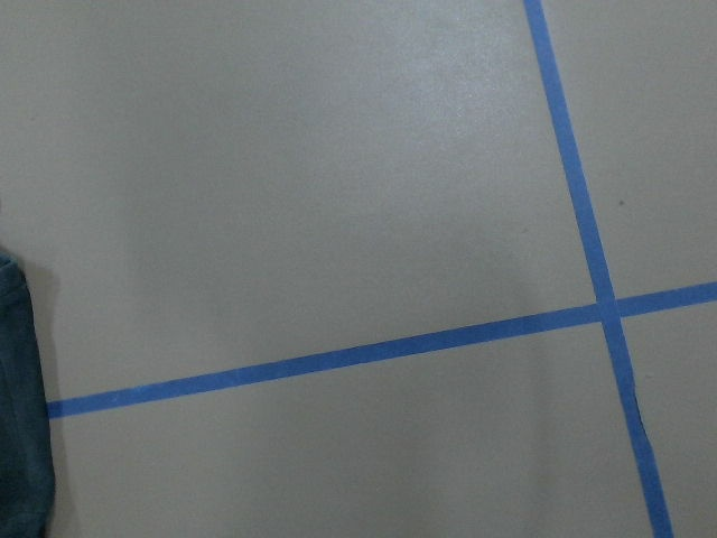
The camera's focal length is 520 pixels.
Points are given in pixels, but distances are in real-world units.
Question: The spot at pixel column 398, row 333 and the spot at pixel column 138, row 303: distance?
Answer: approx 15.6 centimetres

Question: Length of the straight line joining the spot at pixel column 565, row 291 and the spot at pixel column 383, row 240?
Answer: About 10.5 centimetres apart.

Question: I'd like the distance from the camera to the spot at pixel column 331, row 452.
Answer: It's roughly 28.7 centimetres from the lens.

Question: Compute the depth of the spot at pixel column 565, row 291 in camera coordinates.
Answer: That's 28.6 centimetres.

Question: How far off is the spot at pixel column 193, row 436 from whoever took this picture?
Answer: 29.5 centimetres from the camera.

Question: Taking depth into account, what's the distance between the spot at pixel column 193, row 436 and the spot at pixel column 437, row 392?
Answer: Looks like 14.1 centimetres.

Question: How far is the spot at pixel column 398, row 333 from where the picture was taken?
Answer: That's 29.3 centimetres.

